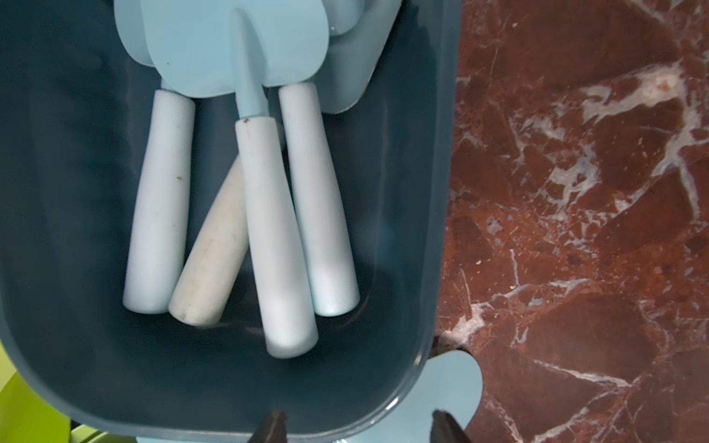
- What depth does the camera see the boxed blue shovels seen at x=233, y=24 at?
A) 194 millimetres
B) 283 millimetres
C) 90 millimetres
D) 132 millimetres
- D
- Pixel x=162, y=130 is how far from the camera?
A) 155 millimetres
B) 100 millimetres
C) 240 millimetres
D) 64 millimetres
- A
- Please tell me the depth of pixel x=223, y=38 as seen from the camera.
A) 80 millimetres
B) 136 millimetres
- B
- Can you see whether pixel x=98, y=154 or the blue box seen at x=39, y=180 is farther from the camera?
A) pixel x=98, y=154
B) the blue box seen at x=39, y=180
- A
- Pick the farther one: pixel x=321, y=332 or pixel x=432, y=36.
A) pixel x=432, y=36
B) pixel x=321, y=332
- B
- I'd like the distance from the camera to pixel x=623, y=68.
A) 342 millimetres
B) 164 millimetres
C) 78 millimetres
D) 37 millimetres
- B
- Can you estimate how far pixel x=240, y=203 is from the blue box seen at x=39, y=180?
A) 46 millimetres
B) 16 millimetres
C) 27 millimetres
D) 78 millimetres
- D
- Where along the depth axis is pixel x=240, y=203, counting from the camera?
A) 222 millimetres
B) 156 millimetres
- B
